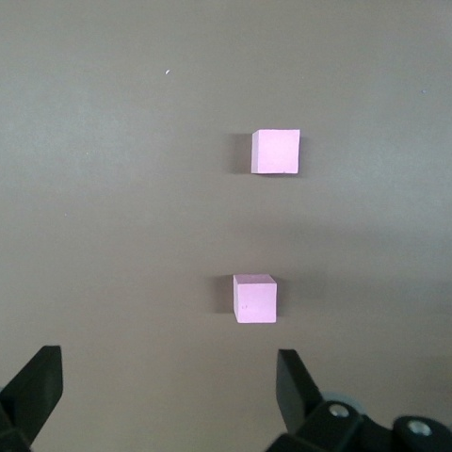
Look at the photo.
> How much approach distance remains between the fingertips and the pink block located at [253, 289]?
392 mm
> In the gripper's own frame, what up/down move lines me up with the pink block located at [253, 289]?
63 mm down
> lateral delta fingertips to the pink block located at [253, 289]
102 mm right
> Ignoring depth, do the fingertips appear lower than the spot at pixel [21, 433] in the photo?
no
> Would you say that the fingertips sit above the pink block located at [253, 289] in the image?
no
